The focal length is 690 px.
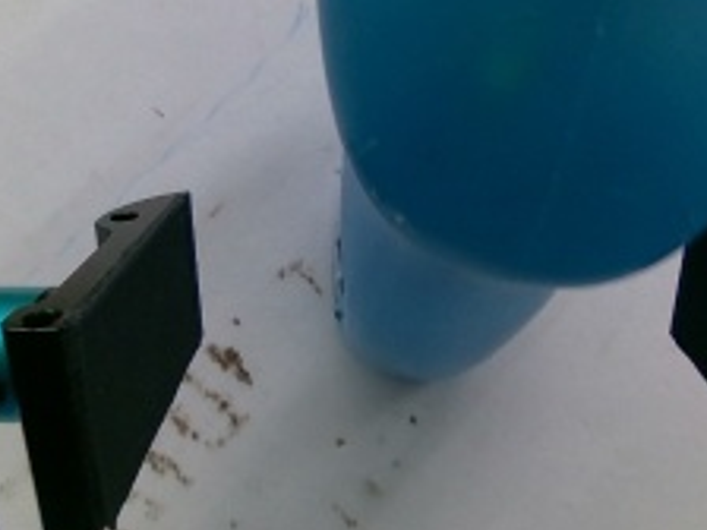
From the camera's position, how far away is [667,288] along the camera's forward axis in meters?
0.216

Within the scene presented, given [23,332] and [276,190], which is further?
[276,190]

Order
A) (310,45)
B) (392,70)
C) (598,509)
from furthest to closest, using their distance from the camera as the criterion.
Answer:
(310,45)
(598,509)
(392,70)

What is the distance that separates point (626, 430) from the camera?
8.10 inches

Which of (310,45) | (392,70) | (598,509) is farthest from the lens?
(310,45)

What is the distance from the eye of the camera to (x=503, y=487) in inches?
7.92

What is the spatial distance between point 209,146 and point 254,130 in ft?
0.050

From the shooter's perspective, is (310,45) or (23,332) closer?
(23,332)

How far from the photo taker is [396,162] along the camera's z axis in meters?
0.064

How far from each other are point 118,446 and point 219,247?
5.46 inches

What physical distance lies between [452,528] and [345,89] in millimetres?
164

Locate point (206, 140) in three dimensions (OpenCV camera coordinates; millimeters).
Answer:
(-48, -41, 225)

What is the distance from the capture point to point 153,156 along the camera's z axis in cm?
22.3

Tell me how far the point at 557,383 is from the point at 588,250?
0.505 feet

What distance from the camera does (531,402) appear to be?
0.680 feet

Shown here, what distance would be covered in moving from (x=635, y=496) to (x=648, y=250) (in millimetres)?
162

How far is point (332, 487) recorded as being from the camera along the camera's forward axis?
20.0 cm

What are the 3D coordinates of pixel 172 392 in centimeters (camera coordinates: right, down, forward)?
(-2.5, 1.8, 9.8)

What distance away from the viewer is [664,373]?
21.0 cm

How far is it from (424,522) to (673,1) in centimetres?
17.4

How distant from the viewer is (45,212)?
8.56 inches

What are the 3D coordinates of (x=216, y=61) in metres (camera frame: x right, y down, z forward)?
(-0.047, -0.070, 0.232)

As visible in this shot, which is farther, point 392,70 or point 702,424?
point 702,424
